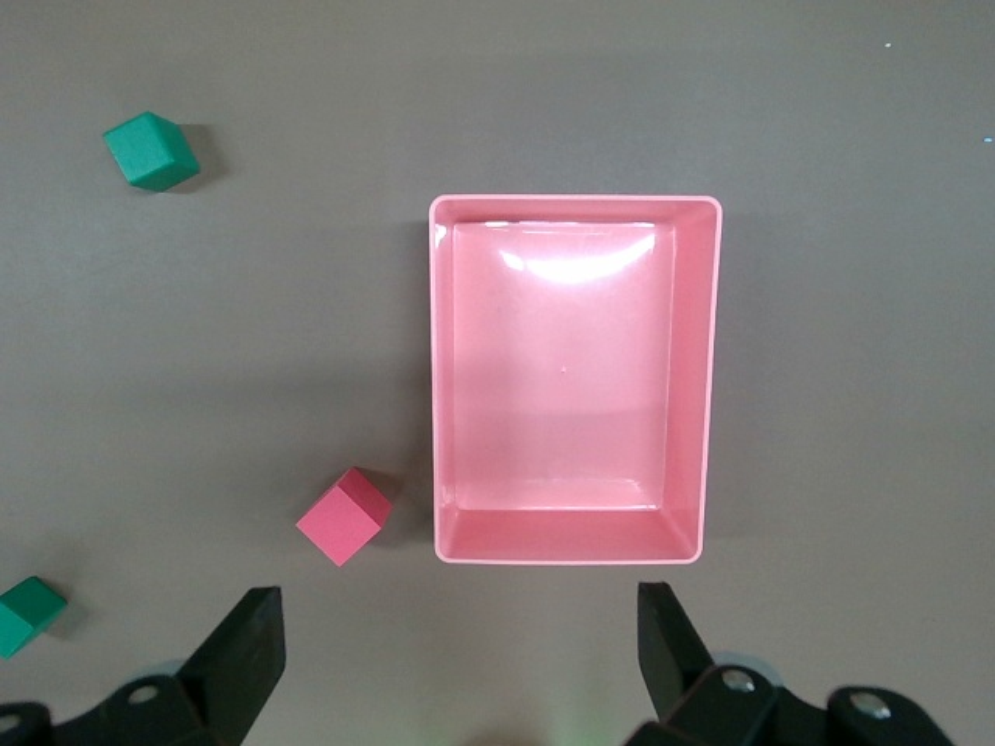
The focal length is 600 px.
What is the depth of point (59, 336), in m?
0.610
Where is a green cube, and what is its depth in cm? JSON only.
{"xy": [150, 148], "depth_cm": 53.0}
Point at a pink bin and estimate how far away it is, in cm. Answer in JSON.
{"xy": [576, 302], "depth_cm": 59.5}
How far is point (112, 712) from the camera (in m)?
0.099
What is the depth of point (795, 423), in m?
0.614
